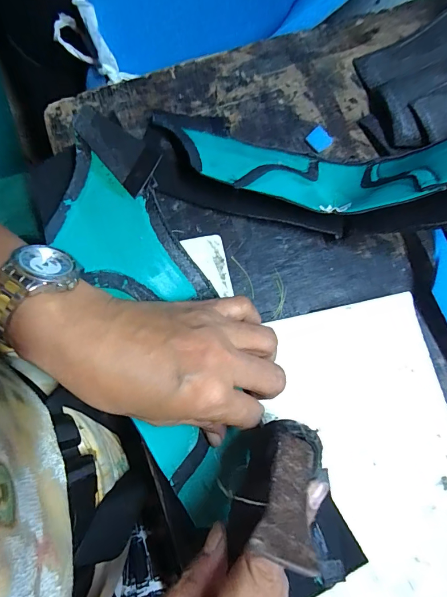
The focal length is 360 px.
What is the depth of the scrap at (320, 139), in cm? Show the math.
Edge pixels: (311, 131), (327, 148)
True size ≈ 2.2 cm
Size in the image = √((327 - 311)² + (148 - 131)²) = 23 px
Depth = focal length × true size / size in the image = 360 × 2.2 / 23 = 34.4 cm
